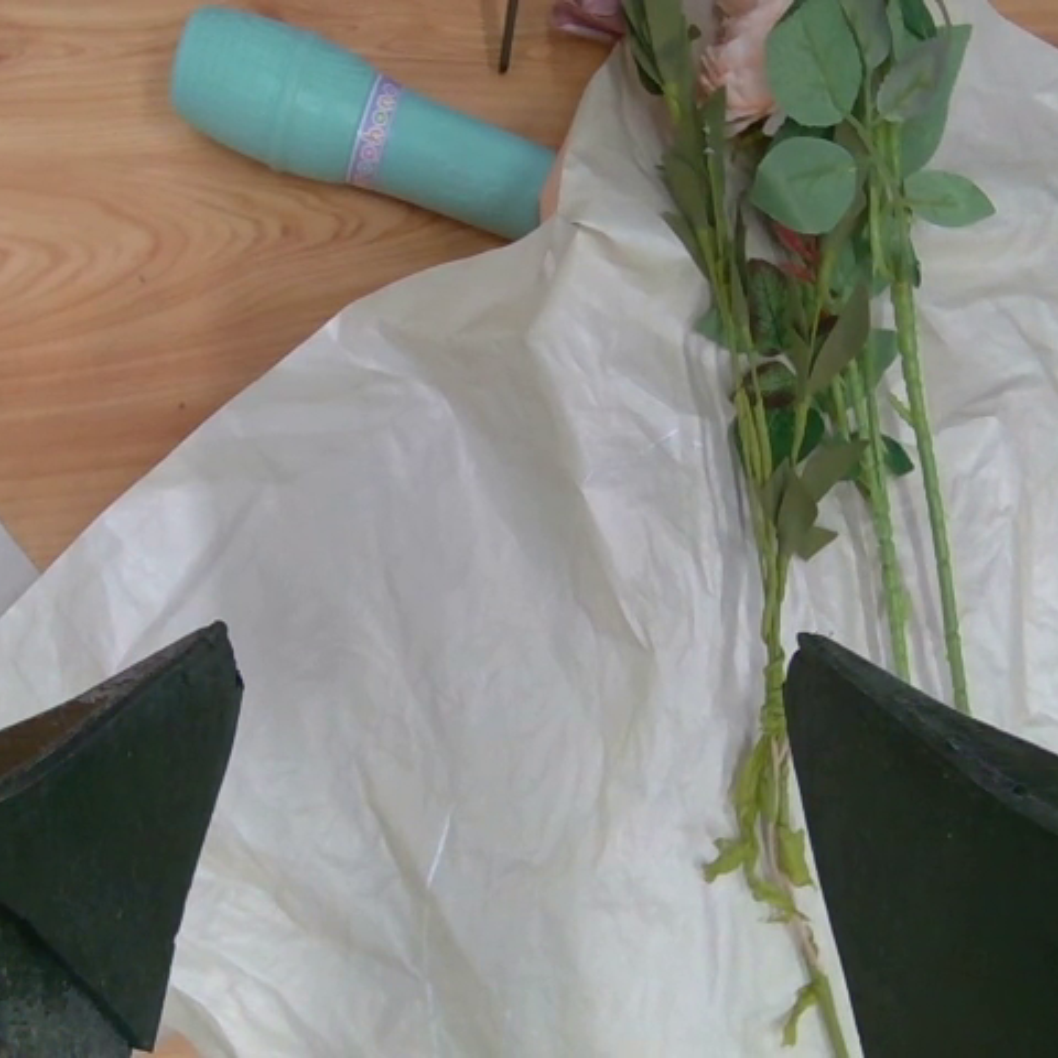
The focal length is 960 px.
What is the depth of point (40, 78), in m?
0.324
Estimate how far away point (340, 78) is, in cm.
30.5
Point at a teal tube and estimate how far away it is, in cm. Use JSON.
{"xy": [278, 93], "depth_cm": 30.1}
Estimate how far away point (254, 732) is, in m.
0.286
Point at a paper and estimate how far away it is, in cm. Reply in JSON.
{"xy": [441, 516], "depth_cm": 29.0}
